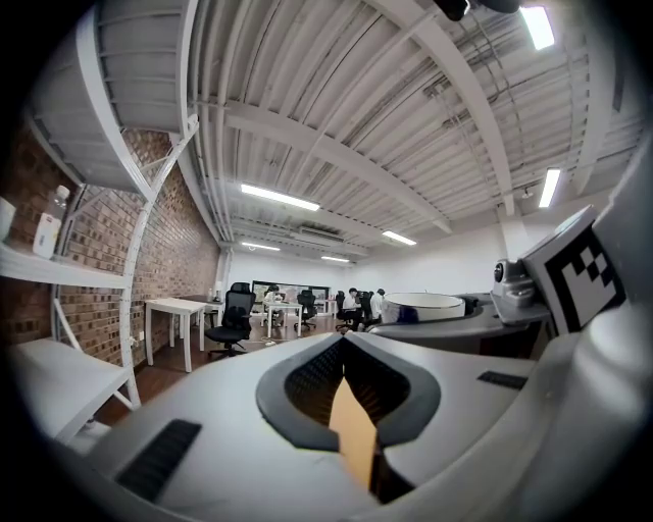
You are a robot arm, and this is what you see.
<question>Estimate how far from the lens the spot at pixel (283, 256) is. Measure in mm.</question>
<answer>About 4439 mm</answer>
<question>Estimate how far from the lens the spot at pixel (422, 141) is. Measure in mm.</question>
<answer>About 1493 mm</answer>
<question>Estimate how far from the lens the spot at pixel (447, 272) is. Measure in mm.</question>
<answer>About 3384 mm</answer>
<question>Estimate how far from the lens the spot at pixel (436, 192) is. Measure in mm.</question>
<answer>About 2426 mm</answer>
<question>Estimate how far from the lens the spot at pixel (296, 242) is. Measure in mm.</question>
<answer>About 4356 mm</answer>
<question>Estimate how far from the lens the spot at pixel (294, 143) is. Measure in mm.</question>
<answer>About 1395 mm</answer>
